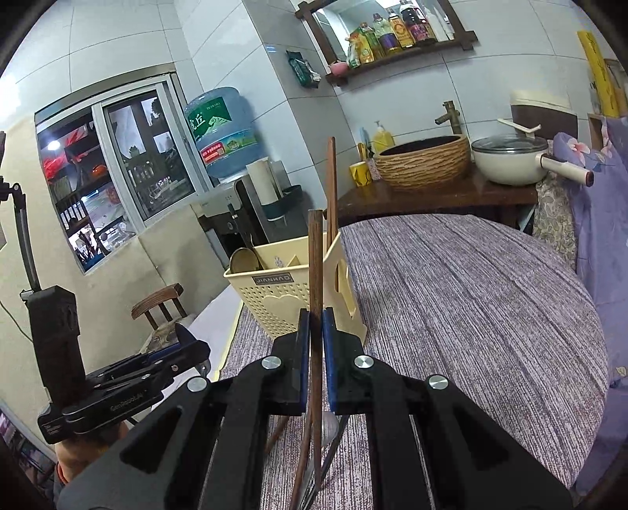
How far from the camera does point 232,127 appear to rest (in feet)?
2.727

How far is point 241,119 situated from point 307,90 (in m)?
0.326

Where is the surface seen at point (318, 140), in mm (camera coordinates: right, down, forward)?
(16, -482, 954)

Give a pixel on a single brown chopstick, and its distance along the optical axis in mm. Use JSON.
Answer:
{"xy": [315, 267], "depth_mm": 132}

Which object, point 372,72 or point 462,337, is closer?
point 462,337

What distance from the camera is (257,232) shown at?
919 mm

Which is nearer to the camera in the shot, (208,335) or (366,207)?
(208,335)

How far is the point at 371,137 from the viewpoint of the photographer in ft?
3.625

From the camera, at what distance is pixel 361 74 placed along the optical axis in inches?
36.49

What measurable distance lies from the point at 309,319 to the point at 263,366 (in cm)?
4.9

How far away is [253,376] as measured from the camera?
0.232 feet

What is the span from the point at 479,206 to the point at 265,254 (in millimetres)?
632

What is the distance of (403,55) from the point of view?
0.723 metres

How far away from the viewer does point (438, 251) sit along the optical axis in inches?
16.76

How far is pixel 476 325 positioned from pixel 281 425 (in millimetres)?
274

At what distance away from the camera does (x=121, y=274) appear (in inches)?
29.67

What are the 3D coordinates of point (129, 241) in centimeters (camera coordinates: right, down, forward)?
(-77.3, -4.9, 79.2)
